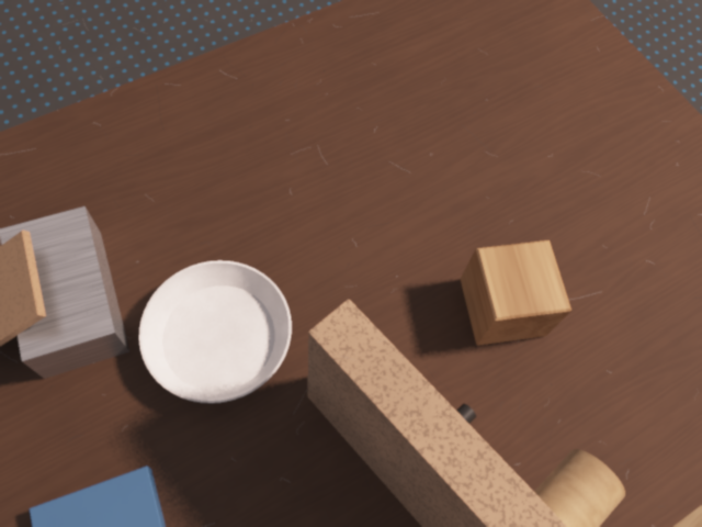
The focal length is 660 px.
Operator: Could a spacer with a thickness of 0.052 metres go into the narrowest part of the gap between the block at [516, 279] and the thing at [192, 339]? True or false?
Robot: true
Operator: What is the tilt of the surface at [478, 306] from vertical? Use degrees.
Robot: 0°
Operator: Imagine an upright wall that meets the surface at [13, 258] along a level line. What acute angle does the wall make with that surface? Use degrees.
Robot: 59°
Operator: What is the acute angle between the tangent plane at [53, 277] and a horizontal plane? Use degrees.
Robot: 0°
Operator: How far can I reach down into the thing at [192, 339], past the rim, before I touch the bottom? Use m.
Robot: 0.015 metres
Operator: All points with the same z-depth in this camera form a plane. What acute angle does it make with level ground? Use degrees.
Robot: 26°
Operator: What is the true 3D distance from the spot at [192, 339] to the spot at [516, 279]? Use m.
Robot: 0.198 metres
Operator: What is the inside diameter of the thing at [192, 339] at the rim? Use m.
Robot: 0.086 metres
